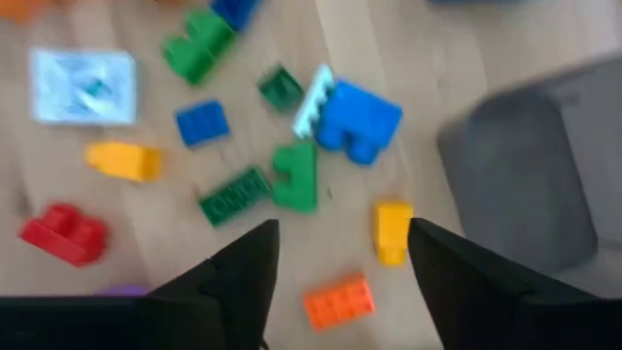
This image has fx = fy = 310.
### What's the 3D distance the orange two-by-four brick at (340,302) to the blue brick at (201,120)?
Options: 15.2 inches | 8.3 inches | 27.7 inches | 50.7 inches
8.3 inches

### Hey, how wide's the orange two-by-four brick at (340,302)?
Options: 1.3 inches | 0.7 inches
1.3 inches

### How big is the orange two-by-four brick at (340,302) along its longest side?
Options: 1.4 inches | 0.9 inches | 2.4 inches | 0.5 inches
2.4 inches

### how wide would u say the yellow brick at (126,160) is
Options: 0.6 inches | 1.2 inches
1.2 inches

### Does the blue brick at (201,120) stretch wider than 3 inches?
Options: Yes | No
No

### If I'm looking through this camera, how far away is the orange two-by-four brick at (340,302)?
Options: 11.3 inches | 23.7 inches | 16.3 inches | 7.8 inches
11.3 inches

